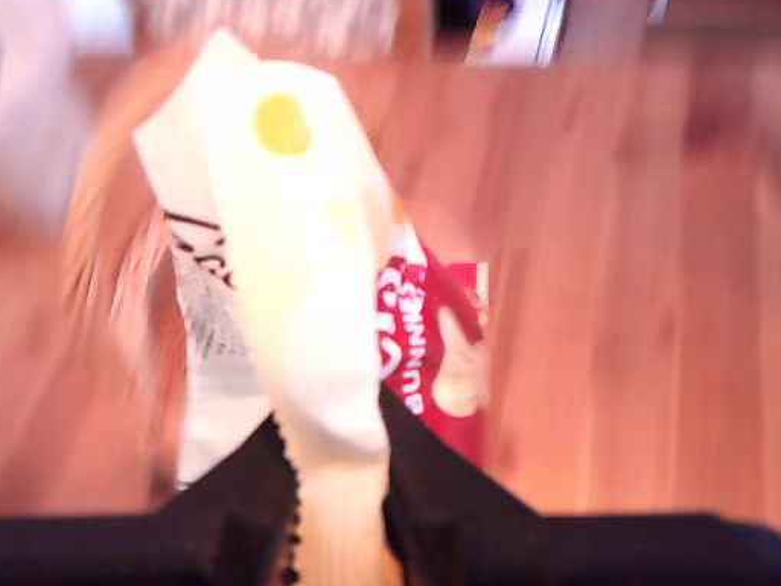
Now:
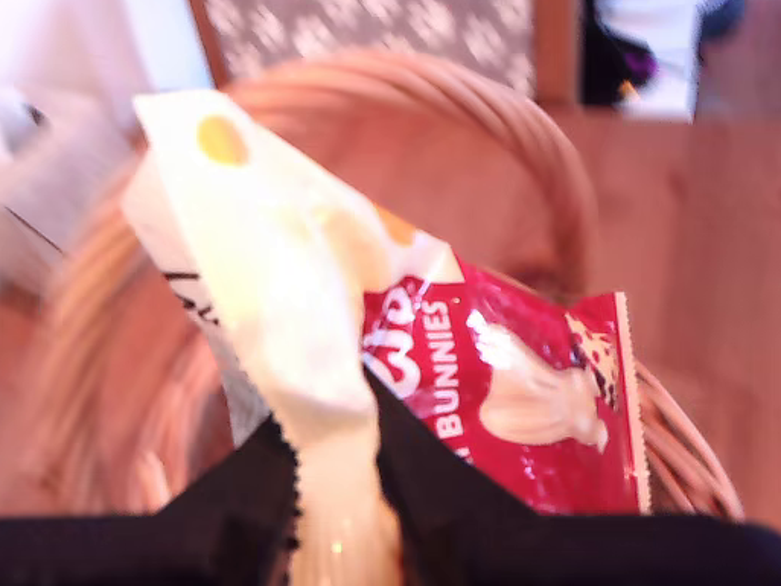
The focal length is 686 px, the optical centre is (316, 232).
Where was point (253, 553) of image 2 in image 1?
on the gripper
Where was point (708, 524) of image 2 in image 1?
on the gripper
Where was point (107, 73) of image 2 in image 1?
[40, 27]
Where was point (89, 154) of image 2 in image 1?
[42, 98]
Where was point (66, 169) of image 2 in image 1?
[26, 111]
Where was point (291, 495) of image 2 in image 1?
on the gripper
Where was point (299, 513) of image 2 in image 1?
on the gripper
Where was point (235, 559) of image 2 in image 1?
on the gripper
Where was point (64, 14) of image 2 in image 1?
out of view
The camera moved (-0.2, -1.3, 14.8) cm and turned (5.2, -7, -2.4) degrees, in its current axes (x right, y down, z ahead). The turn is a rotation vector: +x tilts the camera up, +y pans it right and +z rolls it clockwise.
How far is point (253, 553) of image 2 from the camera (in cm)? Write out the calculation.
Match in image 1: it moves with the camera, so can't triangulate
Depth by eye: about 6.6 cm
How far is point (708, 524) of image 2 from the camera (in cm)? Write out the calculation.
Match in image 1: it moves with the camera, so can't triangulate
Depth by eye: about 5.6 cm
